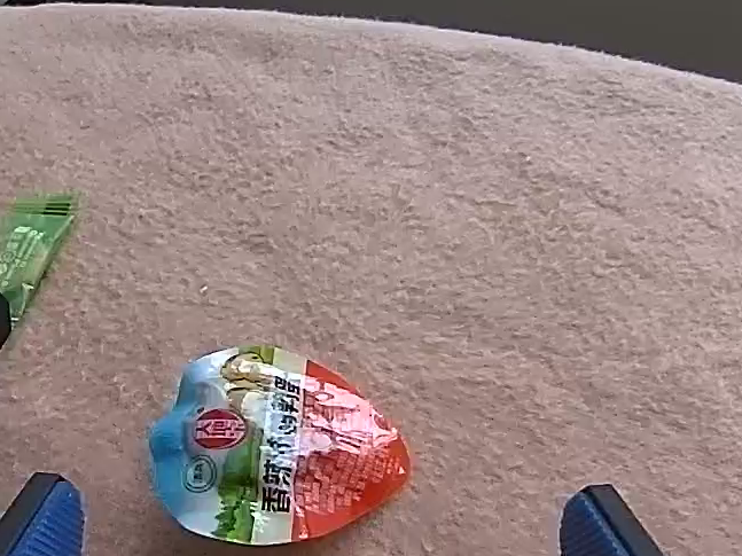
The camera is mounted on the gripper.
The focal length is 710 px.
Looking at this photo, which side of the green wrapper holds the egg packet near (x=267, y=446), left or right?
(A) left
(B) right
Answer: B
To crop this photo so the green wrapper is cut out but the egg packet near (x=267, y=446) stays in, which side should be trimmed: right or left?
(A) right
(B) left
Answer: B
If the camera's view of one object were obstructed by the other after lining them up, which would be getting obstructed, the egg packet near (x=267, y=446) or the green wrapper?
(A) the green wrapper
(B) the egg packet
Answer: A
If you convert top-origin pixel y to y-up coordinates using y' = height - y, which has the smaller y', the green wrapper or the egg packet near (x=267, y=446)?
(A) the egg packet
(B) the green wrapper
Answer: A
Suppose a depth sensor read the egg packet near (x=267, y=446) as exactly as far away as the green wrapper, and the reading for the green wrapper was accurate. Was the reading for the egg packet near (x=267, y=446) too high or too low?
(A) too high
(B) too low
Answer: A
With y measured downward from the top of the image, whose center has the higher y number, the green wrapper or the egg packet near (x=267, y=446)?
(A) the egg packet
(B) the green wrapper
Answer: A
